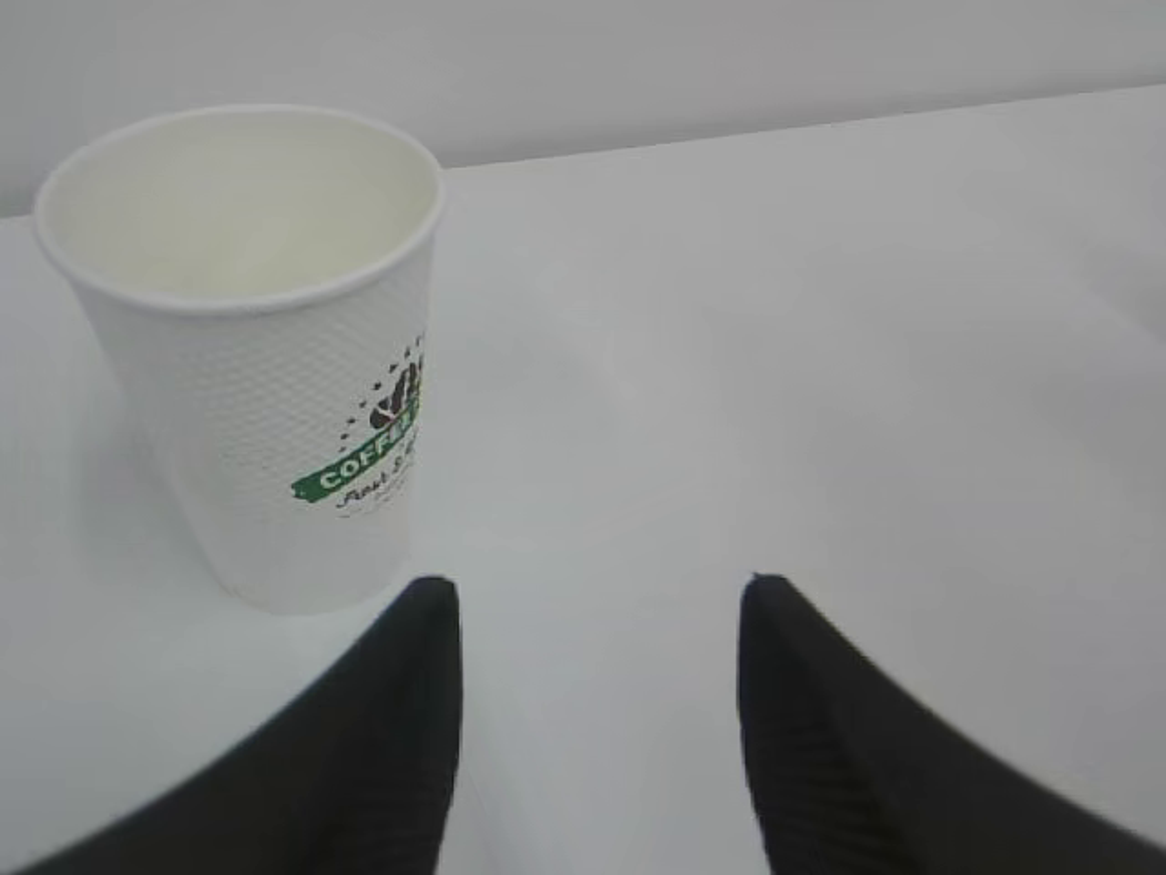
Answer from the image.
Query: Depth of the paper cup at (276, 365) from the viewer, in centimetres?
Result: 17.9
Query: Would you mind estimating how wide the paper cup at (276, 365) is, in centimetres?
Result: 7.0
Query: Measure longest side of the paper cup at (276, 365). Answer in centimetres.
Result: 11.2
